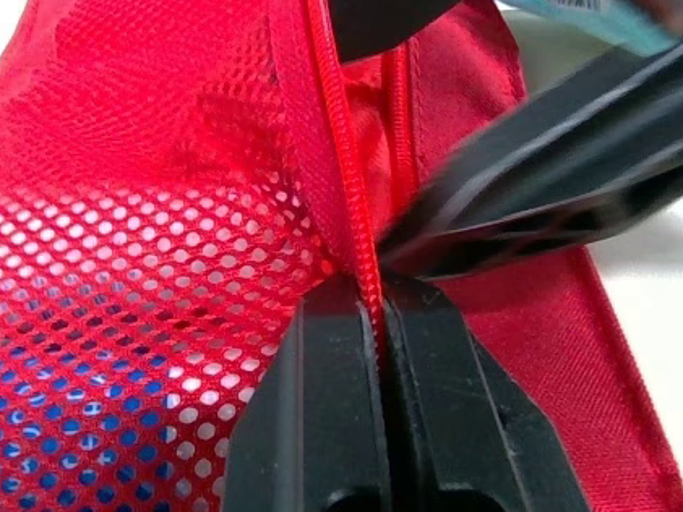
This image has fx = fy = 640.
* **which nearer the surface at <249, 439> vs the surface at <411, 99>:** The surface at <249, 439>.
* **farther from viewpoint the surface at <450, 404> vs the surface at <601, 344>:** The surface at <601, 344>.
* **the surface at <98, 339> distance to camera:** 10.5 centimetres.
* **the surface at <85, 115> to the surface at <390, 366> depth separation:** 7.9 centimetres.
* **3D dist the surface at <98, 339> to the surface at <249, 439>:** 5.3 centimetres.
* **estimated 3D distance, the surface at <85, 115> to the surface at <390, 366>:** 11.4 centimetres.
